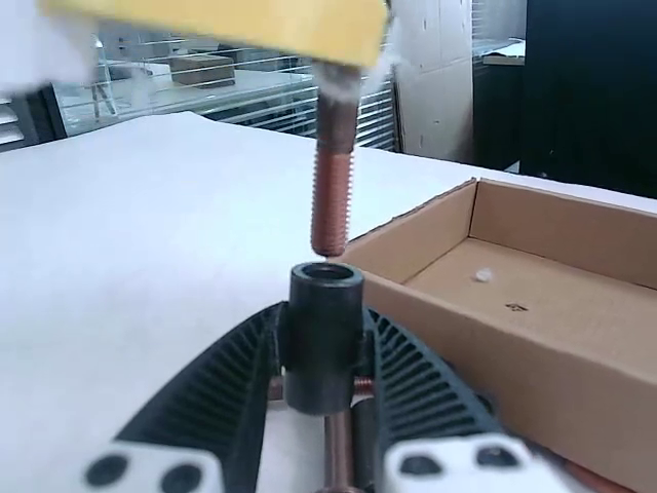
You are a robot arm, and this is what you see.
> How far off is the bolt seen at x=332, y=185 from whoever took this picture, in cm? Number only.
11.4
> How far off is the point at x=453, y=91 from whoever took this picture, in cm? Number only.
124.5
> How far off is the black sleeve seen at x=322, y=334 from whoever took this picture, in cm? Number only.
11.9
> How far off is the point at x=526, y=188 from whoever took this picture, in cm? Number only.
27.6
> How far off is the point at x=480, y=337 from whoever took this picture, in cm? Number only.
16.4
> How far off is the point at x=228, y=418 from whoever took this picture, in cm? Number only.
8.5
